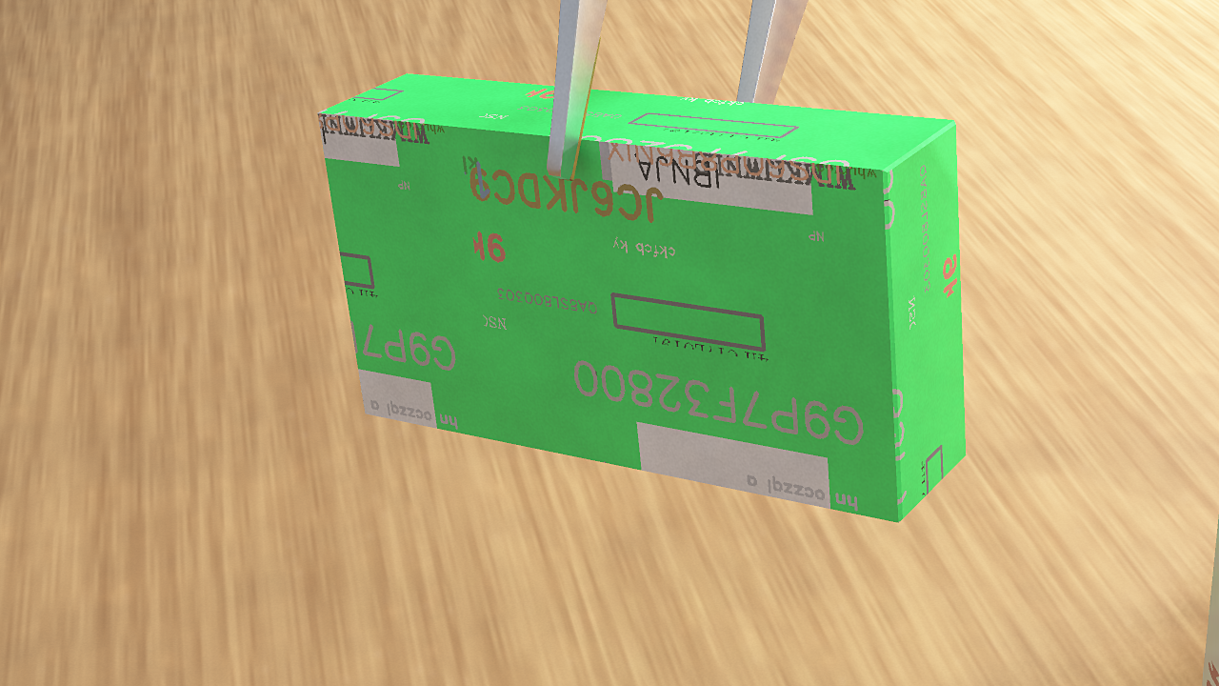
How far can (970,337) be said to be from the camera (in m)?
0.90

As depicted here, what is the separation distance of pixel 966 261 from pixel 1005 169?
109 mm

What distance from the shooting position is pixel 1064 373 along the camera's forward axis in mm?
871

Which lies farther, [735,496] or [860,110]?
[860,110]

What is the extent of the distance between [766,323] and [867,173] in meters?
0.05

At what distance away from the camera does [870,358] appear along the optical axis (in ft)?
1.55

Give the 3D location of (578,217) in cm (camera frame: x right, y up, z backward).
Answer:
(-0.8, 3.2, -50.7)

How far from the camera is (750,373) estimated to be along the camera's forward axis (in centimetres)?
49.5

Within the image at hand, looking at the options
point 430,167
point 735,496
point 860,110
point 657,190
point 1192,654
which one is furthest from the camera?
point 860,110

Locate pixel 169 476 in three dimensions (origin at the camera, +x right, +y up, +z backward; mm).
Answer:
(-187, -57, -847)

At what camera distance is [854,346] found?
475 mm

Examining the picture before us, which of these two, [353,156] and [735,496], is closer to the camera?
[353,156]

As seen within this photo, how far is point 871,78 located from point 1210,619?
68.9 centimetres

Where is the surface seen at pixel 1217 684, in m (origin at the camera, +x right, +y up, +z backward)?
(0.160, -0.090, -0.525)

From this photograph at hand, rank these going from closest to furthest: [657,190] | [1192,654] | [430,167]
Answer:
[657,190] < [430,167] < [1192,654]

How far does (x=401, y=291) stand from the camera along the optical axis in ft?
1.81

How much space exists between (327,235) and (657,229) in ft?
1.87

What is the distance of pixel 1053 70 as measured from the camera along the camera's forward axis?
1.17m

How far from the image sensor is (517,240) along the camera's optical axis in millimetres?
521

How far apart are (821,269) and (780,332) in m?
0.02

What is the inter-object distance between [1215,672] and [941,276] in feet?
0.44

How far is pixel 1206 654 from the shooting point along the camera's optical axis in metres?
0.54

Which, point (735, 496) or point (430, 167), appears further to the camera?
point (735, 496)
